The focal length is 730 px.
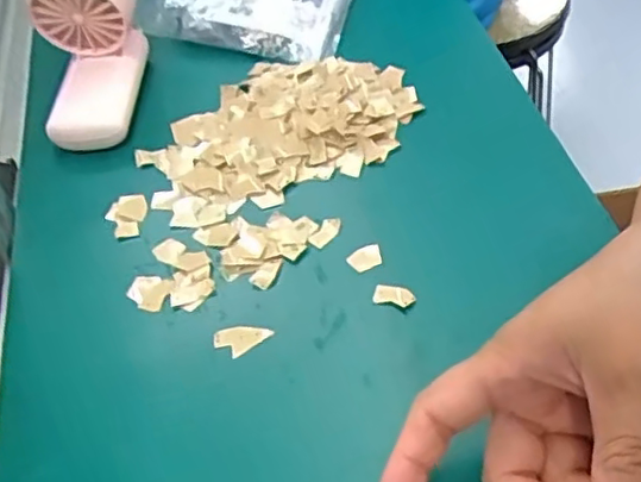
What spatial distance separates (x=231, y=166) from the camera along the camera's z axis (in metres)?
0.42

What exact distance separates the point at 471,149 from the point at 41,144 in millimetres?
248

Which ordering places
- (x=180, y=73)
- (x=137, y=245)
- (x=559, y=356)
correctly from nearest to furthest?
(x=559, y=356), (x=137, y=245), (x=180, y=73)

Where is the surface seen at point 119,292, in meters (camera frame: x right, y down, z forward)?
(-0.096, 0.026, 0.376)

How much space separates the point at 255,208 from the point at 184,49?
0.17 m

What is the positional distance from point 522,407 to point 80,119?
31.0 centimetres

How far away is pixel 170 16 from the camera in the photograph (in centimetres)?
51.9

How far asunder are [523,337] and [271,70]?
0.29m

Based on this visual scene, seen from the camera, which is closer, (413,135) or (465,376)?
(465,376)

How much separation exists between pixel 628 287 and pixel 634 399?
0.04 m

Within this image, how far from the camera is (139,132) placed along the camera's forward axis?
1.497 feet

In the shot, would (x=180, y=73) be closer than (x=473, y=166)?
No

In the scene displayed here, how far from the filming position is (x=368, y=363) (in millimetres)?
318

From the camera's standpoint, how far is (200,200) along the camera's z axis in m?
0.41

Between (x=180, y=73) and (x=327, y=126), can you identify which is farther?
(x=180, y=73)

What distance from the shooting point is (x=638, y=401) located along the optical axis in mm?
222

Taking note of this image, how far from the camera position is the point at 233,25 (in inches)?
19.98

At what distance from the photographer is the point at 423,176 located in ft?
1.34

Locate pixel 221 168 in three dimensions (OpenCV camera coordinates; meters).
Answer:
(-0.053, -0.039, 0.423)

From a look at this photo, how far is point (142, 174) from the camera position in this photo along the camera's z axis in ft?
1.43

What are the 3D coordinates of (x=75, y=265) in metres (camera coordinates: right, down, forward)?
(-0.120, 0.014, 0.388)

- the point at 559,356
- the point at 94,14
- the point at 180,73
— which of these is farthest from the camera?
the point at 180,73
